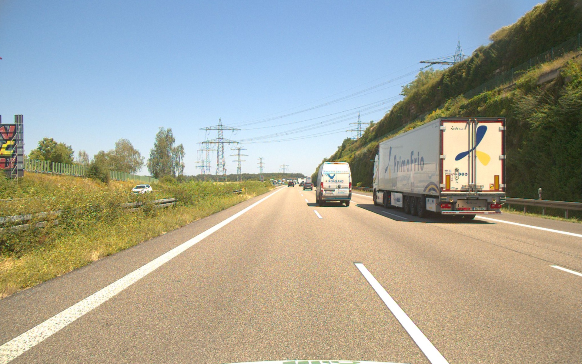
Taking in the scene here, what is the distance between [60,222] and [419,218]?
14.4 m

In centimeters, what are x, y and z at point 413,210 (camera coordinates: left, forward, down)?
(-573, 2390, 145)

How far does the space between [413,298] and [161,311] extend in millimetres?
3214

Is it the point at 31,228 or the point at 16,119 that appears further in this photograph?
the point at 16,119

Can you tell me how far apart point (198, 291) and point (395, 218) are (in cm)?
1512

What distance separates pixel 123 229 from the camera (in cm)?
1321

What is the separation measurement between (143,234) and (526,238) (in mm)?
10534

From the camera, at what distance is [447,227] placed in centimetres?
1698

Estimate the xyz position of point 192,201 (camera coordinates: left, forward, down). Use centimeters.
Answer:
(520, 2449, 108)

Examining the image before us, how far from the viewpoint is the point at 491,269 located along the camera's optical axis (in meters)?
8.77

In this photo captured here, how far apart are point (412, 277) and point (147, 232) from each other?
7899 millimetres

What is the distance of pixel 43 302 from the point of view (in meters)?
6.24

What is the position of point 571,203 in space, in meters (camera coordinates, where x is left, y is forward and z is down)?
(-12.26, 21.73, 1.06)

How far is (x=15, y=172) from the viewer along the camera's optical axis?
49211mm

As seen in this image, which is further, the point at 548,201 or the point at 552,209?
the point at 552,209

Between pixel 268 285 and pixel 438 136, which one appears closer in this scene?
pixel 268 285

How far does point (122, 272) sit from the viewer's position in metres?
8.15

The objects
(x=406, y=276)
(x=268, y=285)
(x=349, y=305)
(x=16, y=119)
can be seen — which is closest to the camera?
(x=349, y=305)

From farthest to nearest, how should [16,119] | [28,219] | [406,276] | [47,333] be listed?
[16,119], [28,219], [406,276], [47,333]

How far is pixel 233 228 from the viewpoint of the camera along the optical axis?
1633cm

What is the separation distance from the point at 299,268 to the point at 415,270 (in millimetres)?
2047

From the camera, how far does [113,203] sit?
14.1 m

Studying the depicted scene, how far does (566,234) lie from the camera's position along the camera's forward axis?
1500 centimetres
